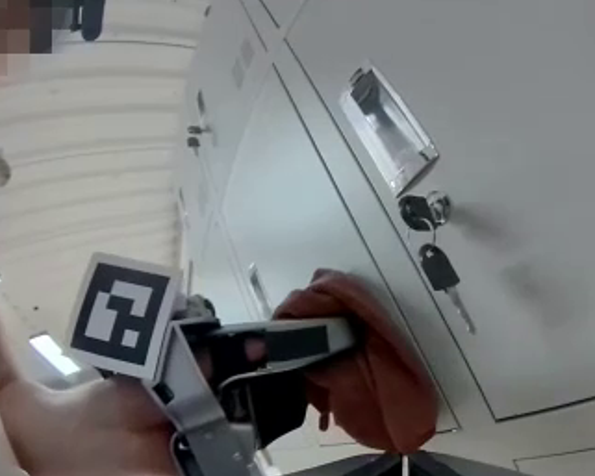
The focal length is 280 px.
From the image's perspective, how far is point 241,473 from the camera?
13.9cm

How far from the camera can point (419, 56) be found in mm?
169

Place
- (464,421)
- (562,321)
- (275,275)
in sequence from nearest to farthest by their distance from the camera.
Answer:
(562,321), (464,421), (275,275)

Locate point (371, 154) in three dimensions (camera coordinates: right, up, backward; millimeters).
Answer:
(52, 63, -208)

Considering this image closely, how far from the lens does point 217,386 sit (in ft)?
0.520

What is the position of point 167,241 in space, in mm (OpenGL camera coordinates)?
(-1334, 1, -3017)

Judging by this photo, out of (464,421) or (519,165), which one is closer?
(519,165)

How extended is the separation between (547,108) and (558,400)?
15.8 centimetres

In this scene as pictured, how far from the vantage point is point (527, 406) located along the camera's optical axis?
102 millimetres

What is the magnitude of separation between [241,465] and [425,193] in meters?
0.206

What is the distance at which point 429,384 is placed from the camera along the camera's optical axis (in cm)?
15.8

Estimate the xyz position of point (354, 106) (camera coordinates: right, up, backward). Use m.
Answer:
(0.040, 0.105, -0.222)

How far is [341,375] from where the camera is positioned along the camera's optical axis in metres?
0.178

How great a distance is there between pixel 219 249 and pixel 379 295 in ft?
1.326

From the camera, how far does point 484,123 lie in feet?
0.435

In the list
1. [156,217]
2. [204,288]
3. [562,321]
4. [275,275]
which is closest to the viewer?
[562,321]

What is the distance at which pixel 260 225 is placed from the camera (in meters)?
0.384

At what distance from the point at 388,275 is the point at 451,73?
0.463ft

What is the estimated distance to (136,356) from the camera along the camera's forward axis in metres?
0.143

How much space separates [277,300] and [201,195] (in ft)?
1.222

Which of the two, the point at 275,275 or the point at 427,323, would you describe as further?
the point at 275,275

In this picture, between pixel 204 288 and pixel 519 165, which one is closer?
pixel 519 165
